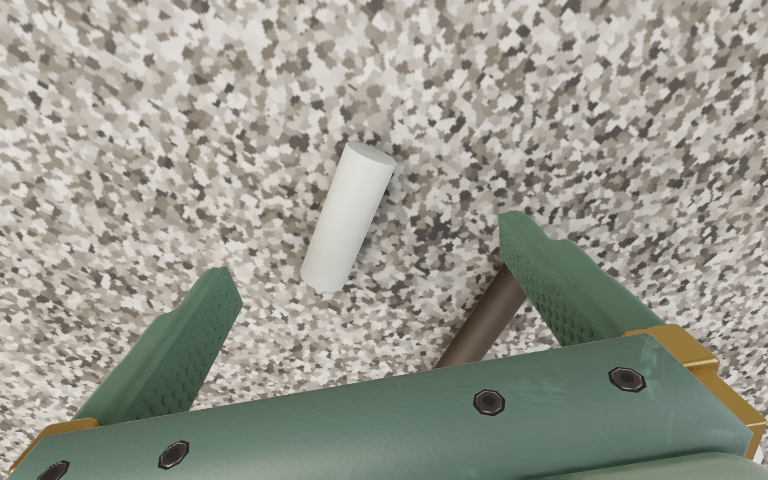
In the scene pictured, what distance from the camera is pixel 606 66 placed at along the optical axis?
0.161m

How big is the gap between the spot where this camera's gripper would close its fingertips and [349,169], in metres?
0.039

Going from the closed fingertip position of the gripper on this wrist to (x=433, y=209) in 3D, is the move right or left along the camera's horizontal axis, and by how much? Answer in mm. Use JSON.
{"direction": "right", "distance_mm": 33}

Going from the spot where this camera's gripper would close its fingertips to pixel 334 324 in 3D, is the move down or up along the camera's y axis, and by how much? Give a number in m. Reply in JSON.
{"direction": "down", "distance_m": 0.042}

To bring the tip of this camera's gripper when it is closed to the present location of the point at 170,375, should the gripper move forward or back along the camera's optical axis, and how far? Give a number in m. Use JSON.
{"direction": "back", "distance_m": 0.047}

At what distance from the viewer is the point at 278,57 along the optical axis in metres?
0.154

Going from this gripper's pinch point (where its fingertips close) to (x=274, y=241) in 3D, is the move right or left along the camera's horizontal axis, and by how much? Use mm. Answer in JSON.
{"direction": "left", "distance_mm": 50}

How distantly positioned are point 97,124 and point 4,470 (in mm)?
292

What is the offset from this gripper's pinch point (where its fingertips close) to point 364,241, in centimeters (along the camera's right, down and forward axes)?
(-0.3, -0.8, 4.4)

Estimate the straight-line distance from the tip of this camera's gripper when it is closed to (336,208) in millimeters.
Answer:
28

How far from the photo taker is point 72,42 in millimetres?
149

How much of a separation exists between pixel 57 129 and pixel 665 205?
0.297m

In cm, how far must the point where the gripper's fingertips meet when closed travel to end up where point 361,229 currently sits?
2.2

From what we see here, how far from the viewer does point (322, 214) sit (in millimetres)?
171

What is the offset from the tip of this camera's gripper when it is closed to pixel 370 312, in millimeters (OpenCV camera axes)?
(0, 34, 66)

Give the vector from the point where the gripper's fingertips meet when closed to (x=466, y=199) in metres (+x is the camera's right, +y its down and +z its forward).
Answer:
(0.050, -0.029, 0.035)

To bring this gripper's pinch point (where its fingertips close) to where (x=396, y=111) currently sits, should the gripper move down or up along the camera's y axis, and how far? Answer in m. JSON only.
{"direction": "up", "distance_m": 0.067}

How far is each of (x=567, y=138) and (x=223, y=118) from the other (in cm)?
16.0

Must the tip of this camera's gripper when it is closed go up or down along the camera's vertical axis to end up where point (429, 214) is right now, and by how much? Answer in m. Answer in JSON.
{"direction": "up", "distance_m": 0.022}

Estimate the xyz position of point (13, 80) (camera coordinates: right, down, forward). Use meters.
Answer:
(-0.156, -0.067, 0.154)
